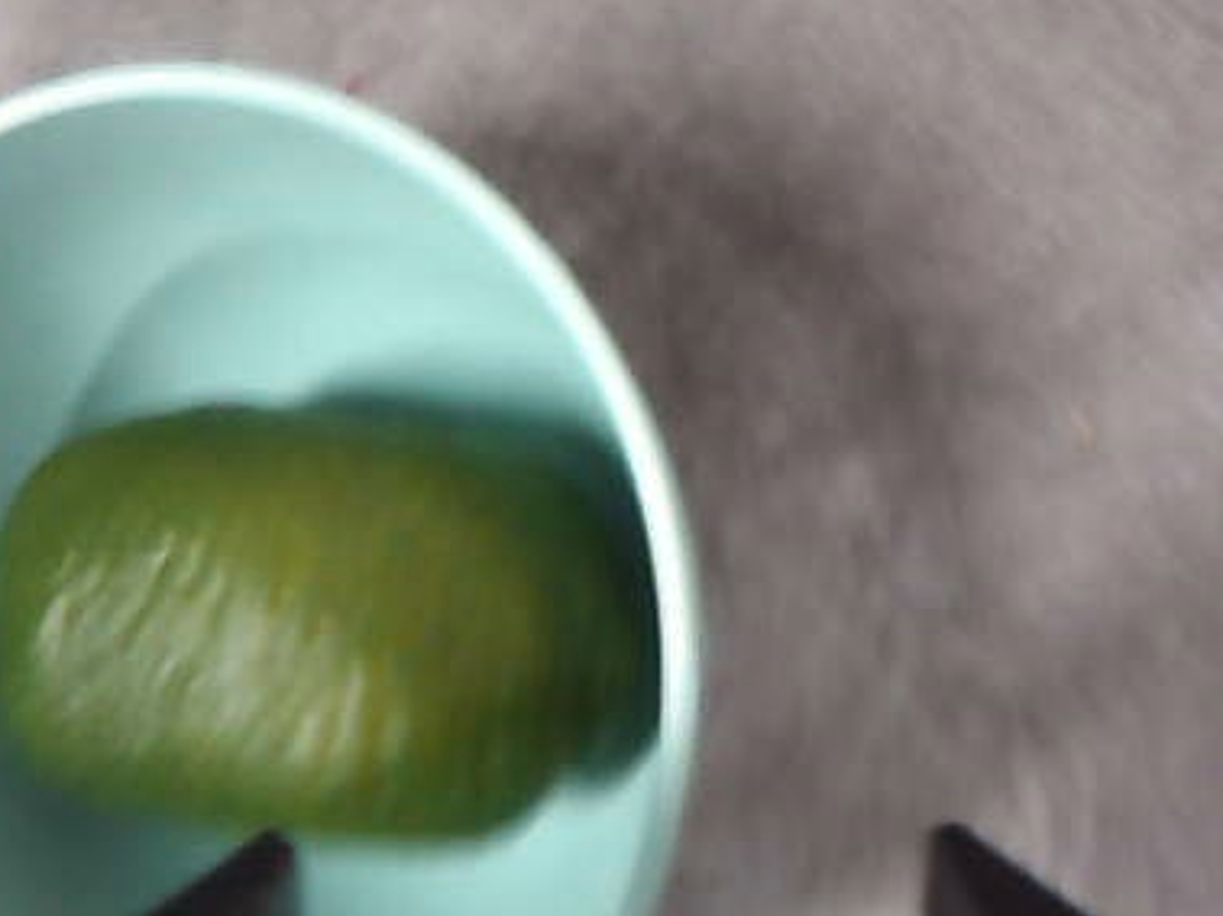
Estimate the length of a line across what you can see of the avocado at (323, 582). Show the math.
Real span ≈ 5.0 cm
Edges: (323, 402), (323, 836)
Span in the image = 836 − 402 = 434 px
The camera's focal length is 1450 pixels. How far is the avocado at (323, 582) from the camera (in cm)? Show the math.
Depth = focal length × real span / span in the image = 1450 × 5.0 / 434 = 16.7 cm
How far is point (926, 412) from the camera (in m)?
0.181
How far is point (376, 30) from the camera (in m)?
0.205
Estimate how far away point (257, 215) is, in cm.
17.4
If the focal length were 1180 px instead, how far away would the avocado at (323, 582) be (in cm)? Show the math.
Depth = focal length × real span / span in the image = 1180 × 5.0 / 434 = 13.6 cm
